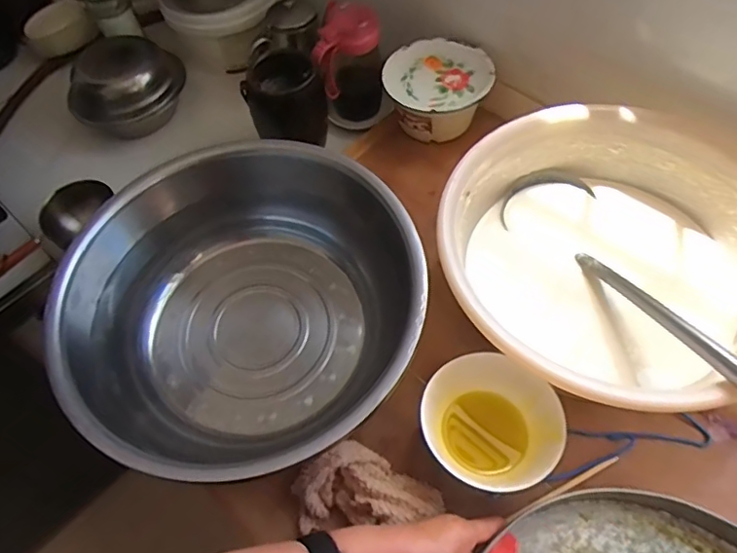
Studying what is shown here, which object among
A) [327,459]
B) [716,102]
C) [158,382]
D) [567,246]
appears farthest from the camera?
[716,102]

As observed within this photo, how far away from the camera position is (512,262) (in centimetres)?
64.5

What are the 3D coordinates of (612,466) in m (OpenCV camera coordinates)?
(0.241, 0.189, 0.555)

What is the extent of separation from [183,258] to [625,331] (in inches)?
20.04

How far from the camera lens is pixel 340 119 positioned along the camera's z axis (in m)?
0.866

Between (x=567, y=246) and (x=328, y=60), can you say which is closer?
(x=567, y=246)

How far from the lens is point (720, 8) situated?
697 millimetres

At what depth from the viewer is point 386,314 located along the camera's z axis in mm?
585

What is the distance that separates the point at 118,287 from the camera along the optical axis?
620 millimetres

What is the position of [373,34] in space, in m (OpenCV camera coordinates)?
(0.006, -0.349, 0.788)

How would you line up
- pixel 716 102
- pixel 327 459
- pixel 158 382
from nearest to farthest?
pixel 327 459
pixel 158 382
pixel 716 102

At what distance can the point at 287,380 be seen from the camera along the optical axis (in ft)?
1.934

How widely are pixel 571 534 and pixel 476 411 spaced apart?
0.450 ft

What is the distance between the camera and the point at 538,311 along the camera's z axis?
0.623 metres

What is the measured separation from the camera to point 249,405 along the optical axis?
0.577 meters

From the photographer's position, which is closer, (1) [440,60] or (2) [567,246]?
(2) [567,246]

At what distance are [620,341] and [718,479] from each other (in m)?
0.153

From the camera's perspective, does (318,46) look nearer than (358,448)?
No

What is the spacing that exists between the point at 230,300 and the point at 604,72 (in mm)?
617

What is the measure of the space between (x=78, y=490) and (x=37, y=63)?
32.37 inches

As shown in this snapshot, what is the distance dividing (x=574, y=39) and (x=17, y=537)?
4.057ft

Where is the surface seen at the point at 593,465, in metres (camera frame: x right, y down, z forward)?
(0.221, 0.187, 0.552)

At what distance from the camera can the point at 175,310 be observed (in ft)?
2.079
